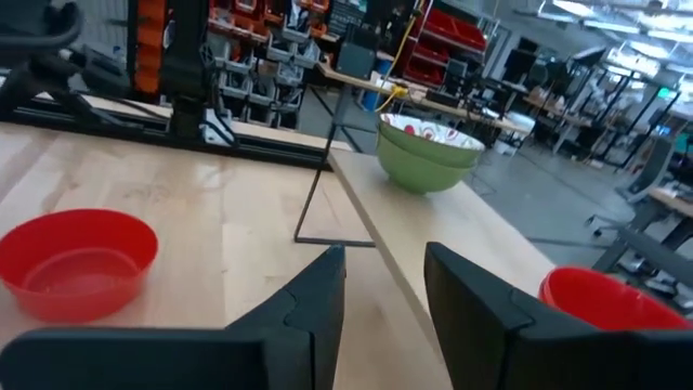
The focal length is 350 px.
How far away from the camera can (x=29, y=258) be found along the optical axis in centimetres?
31.7

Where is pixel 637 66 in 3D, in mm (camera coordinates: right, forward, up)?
(3772, 4505, 1698)

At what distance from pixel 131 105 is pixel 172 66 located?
0.208m

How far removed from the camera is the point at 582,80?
467.7 cm

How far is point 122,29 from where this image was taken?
230.3 centimetres

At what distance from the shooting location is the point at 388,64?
3.079 m

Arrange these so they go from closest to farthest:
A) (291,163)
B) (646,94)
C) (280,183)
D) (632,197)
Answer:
(280,183)
(291,163)
(632,197)
(646,94)

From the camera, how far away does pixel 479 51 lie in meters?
3.577

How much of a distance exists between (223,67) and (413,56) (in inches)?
83.70

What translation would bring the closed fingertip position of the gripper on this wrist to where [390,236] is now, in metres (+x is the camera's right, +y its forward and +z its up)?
(0.025, 0.193, -0.016)

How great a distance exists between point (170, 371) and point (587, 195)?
16.353 feet

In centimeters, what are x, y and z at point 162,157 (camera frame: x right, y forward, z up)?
(-30.6, 57.0, 6.4)

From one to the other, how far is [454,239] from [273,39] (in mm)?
2092

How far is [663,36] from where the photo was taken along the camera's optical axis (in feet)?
14.286

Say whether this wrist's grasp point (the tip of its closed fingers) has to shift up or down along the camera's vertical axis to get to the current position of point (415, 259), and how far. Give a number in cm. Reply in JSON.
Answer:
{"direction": "down", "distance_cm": 3.3}

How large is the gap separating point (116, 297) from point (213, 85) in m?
0.393

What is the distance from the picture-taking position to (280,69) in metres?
2.146

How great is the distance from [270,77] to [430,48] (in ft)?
6.739

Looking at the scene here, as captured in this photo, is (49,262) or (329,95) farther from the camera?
(329,95)

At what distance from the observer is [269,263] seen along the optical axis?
43.8cm

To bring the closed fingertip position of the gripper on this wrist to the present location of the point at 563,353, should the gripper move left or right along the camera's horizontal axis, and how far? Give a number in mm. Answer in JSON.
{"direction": "right", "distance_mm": 18}

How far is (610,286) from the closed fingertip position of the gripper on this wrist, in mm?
219

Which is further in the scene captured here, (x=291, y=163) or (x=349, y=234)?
(x=291, y=163)

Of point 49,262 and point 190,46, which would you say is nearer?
point 49,262

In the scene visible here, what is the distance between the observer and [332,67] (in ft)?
7.506

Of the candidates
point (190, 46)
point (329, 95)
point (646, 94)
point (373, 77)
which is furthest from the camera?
point (646, 94)

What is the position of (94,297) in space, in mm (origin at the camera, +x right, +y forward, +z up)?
(-213, 289, -85)
